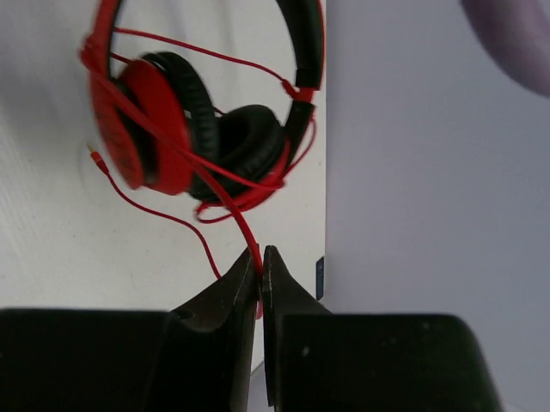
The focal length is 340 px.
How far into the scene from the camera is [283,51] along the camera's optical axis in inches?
18.63

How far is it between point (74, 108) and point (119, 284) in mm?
181

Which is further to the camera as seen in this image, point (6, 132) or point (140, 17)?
point (140, 17)

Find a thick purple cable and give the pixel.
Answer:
(516, 35)

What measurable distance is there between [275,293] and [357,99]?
0.542 m

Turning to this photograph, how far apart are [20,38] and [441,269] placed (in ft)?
2.077

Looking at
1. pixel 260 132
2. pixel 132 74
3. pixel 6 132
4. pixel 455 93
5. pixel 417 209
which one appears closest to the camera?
pixel 132 74

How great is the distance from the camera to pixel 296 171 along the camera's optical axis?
57.0 centimetres

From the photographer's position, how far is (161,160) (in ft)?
0.636

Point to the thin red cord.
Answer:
(238, 215)

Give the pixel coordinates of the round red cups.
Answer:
(172,165)

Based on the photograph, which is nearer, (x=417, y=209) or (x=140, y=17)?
(x=140, y=17)

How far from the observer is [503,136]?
0.463 m

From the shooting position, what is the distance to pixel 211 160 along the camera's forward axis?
20.1cm

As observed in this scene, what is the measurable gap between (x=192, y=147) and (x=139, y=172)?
0.038 metres

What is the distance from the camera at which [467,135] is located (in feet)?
1.602

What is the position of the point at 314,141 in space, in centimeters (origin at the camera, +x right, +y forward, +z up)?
(6.9, 59.7, 12.4)

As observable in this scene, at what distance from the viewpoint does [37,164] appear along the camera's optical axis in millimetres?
271

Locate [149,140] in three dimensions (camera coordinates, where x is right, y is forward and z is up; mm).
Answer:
(-72, 190, 40)

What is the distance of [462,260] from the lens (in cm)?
56.0
